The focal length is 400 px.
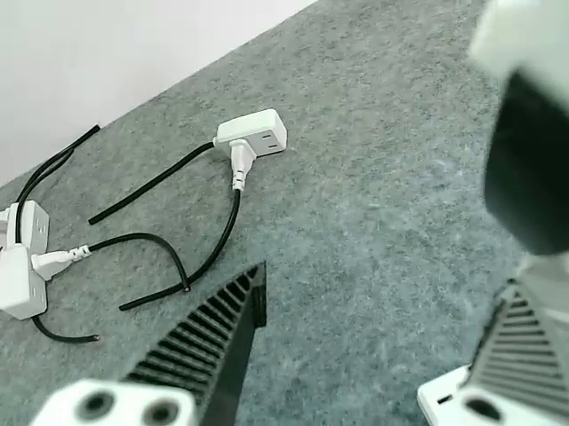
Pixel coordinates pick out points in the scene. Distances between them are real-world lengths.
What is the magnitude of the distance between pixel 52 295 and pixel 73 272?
0.073 feet

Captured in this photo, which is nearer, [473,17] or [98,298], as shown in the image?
[98,298]

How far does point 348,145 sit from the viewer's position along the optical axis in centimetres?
28.6

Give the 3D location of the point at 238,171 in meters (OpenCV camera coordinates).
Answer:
(-0.033, -0.030, 0.290)

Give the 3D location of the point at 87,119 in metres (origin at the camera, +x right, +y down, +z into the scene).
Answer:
(-0.204, -0.098, 0.420)

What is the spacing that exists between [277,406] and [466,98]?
226 millimetres

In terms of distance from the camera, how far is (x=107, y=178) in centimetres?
37.1

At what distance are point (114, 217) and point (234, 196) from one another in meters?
0.12

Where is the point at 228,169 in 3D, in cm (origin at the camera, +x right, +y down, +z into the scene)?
(-4.4, -3.5, 31.9)

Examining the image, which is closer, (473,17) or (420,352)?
(420,352)

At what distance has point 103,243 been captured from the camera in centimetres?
31.6

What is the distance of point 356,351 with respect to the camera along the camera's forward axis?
20.5 cm

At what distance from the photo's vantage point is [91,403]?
7.3 centimetres

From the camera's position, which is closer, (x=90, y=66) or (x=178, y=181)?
(x=178, y=181)

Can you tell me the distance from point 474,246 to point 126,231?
0.821ft

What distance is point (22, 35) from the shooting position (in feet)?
1.14

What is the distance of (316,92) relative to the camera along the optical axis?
333 mm

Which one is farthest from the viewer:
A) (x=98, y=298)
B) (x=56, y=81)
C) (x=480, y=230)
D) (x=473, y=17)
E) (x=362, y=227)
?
(x=56, y=81)

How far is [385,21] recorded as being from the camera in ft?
1.17

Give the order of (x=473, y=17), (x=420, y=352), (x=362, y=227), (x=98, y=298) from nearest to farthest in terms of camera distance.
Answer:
(x=420, y=352), (x=362, y=227), (x=98, y=298), (x=473, y=17)

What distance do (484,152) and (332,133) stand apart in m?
0.10

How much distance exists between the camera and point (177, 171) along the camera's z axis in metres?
0.34

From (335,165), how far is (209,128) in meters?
0.14
